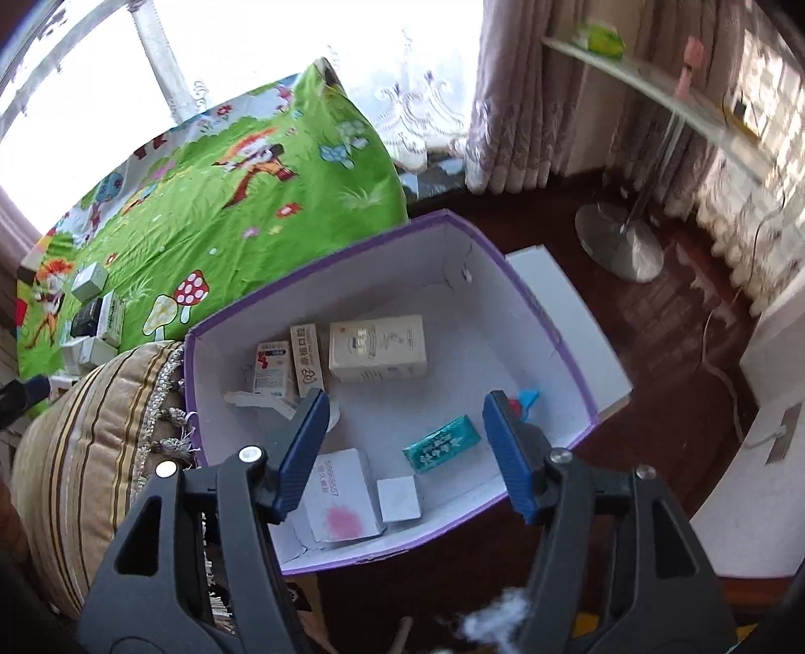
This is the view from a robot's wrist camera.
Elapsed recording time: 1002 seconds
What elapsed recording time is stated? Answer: 1002 seconds
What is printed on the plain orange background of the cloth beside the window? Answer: The cloth's background is green, not orange.
Give your best guess for how wide the white carton located at 378,348 is. I need it in m. Roughly is fine. Digits only. Answer: 0.06
How long is the white carton located at 378,348 in reality in m? Roughly is fine. Digits only. Answer: 0.09
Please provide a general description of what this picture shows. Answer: A two-jawed gripper is positioned above an open, purple-edged box holding several small cartons and a packet, with a brightly patterned cloth, a striped cushion and curtained windows nearby.
how far apart the object located at 308,358 and the white carton located at 378,348
I need it in m. Roughly is fine. Digits only. Answer: 0.09
